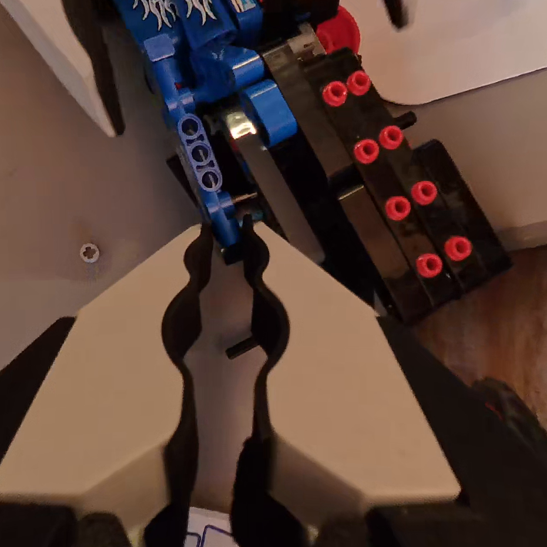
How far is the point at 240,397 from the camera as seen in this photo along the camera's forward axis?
194 millimetres

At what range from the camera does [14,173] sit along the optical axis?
0.179 m

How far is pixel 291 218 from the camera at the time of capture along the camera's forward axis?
0.455ft

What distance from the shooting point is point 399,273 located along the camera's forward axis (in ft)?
0.434

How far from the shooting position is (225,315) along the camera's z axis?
7.70 inches

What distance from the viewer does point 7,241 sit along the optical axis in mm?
177

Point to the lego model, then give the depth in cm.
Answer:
(247, 73), 12.7 cm

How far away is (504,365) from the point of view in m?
0.161
